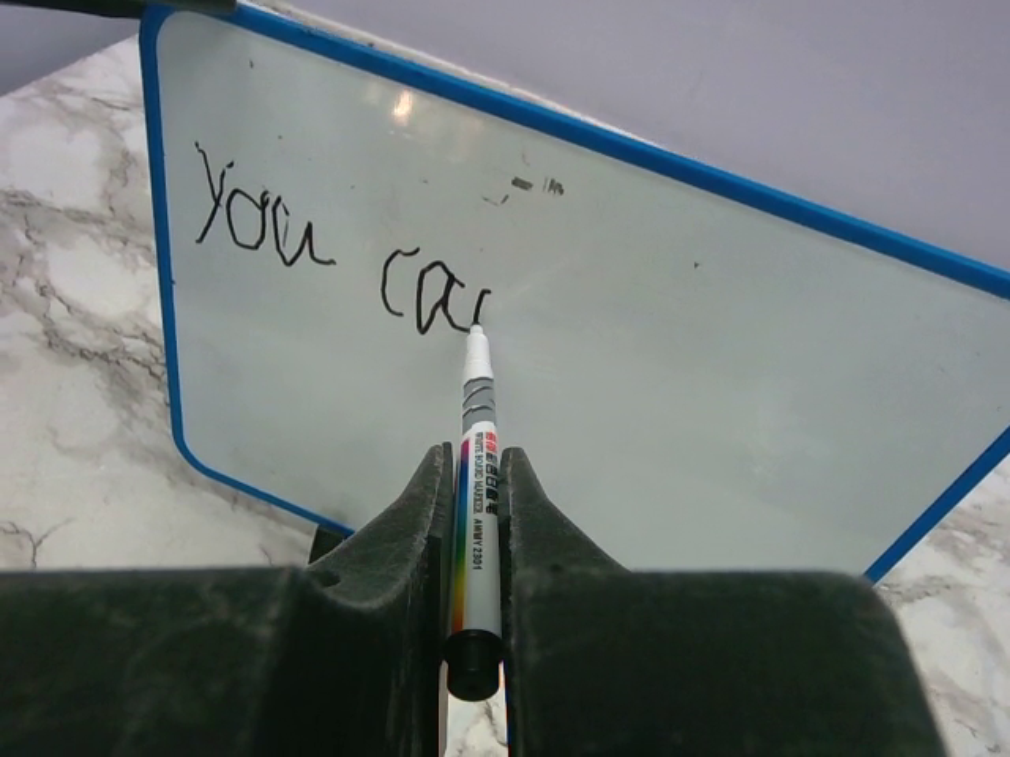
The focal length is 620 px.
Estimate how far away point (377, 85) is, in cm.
18.1
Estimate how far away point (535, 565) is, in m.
0.082
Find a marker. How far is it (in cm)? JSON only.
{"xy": [475, 622], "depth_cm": 9.3}
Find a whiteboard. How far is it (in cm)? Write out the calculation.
Pixel: (751, 377)
Edge pixels: (155, 217), (956, 499)
Size in pixels = √((956 - 155)² + (499 - 217)²) = 849 px
Real size ≈ 29.7 cm
Depth = focal length · real size / size in pixels = 620 · 29.7 / 849 = 21.7 cm
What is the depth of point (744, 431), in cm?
20.9
